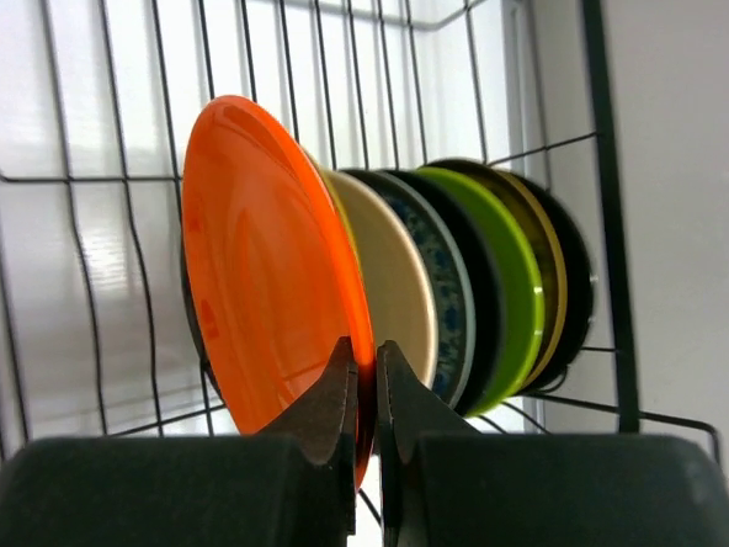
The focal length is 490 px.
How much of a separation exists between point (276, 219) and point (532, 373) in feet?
0.544

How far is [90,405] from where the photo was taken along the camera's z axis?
0.261 m

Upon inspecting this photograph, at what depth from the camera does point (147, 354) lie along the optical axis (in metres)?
0.275

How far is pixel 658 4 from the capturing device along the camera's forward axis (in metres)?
0.394

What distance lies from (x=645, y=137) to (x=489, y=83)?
14.6cm

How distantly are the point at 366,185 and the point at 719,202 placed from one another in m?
0.315

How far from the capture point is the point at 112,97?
263 mm

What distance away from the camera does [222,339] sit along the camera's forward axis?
8.59 inches

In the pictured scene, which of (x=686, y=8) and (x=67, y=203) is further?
(x=686, y=8)

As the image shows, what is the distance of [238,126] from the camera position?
0.538 feet

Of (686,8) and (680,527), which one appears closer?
(680,527)

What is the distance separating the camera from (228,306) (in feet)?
0.695

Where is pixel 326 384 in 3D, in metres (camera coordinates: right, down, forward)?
(-0.008, 0.024, 0.103)

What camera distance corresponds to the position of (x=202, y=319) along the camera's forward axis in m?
0.227

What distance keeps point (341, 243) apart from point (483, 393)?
141mm

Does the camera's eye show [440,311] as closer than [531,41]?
Yes

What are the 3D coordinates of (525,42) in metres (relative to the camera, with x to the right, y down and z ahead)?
(0.160, -0.230, 0.476)
